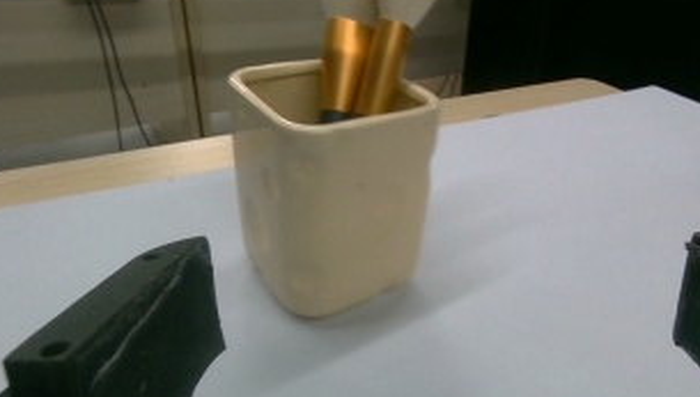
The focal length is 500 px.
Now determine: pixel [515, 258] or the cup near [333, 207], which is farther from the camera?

pixel [515, 258]

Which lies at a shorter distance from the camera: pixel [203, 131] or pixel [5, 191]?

pixel [5, 191]

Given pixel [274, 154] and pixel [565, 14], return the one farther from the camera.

pixel [565, 14]

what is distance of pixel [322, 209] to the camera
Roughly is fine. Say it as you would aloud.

nine inches

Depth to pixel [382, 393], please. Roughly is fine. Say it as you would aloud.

nine inches

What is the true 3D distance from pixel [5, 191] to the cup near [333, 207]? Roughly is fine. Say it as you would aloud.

twelve inches

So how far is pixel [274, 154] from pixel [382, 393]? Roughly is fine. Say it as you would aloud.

five inches

